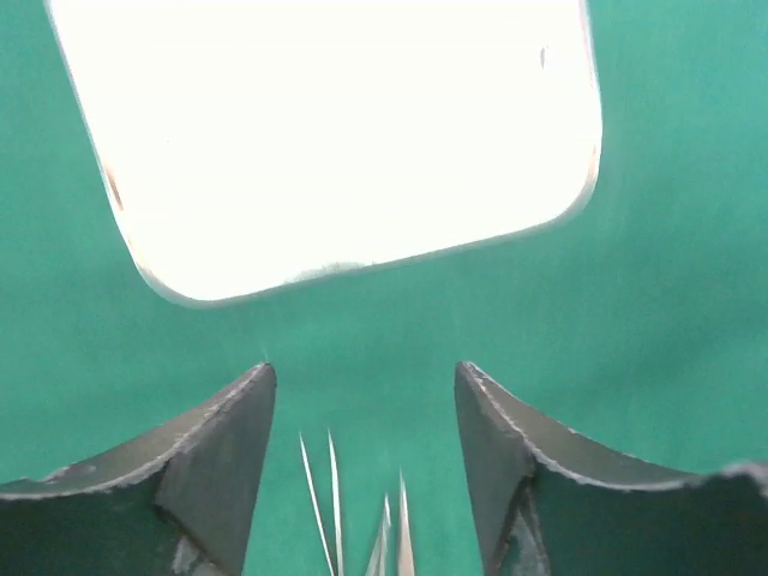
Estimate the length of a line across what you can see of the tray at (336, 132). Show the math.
Actual size ~ 25.9 cm
Edge pixels: (95, 151), (599, 151)
Size in pixels = 599 - 95 = 504 px
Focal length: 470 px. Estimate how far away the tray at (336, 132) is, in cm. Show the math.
Depth = focal length * actual size / size in pixels = 470 * 25.9 / 504 = 24.2 cm
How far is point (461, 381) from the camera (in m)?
0.133
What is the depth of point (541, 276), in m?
0.262
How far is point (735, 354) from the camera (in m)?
0.284
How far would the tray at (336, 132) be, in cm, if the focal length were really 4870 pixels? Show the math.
Depth = focal length * actual size / size in pixels = 4870 * 25.9 / 504 = 250.3 cm
